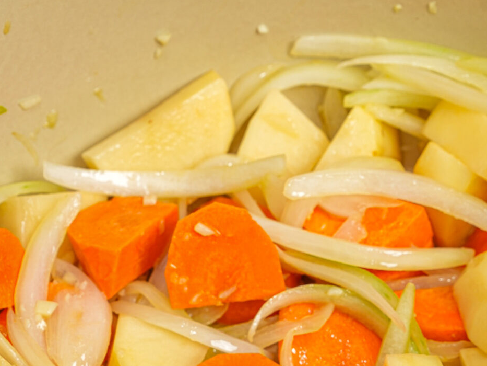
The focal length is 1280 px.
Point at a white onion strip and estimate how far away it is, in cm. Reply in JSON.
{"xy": [167, 180], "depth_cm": 40.9}
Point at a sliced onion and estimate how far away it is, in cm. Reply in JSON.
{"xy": [411, 194], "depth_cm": 40.5}
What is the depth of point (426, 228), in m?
0.410
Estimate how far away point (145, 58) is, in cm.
41.7
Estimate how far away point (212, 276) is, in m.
0.393
